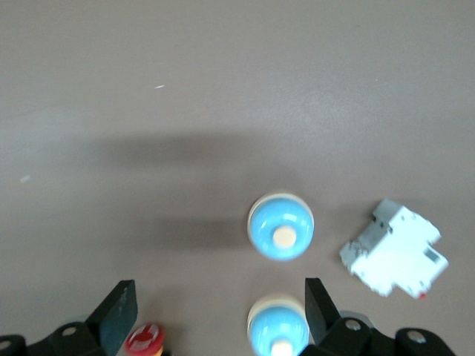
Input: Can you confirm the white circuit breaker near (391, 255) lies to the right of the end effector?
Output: yes
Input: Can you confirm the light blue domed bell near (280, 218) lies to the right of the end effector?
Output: yes
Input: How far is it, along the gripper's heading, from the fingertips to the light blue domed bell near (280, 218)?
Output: Around 94 millimeters forward.
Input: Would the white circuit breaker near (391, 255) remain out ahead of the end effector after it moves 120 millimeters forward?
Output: no
